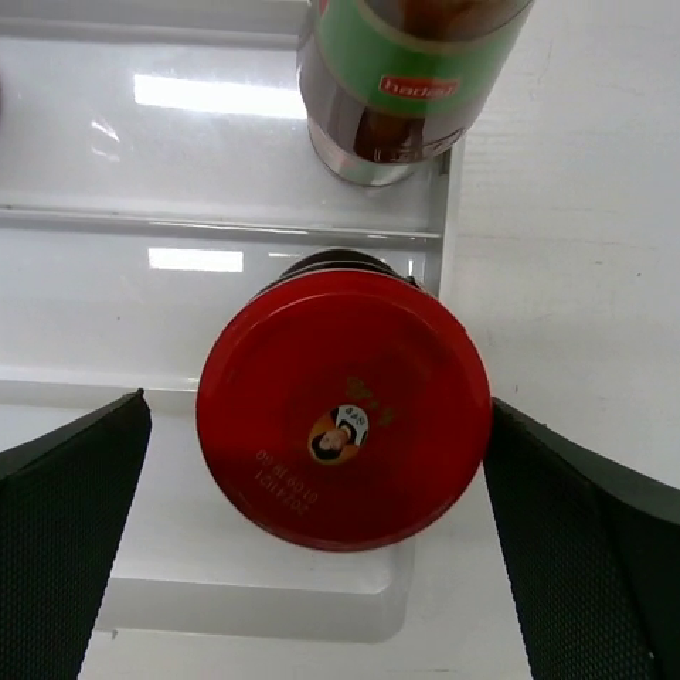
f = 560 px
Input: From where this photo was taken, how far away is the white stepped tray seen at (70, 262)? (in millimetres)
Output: It's roughly 249 mm from the lens.
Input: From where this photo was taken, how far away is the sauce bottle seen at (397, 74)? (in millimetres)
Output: It's roughly 102 mm from the lens.
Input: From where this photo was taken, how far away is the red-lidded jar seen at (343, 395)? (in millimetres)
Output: It's roughly 121 mm from the lens.
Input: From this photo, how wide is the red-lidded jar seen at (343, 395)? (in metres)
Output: The red-lidded jar seen at (343, 395): about 0.065 m.
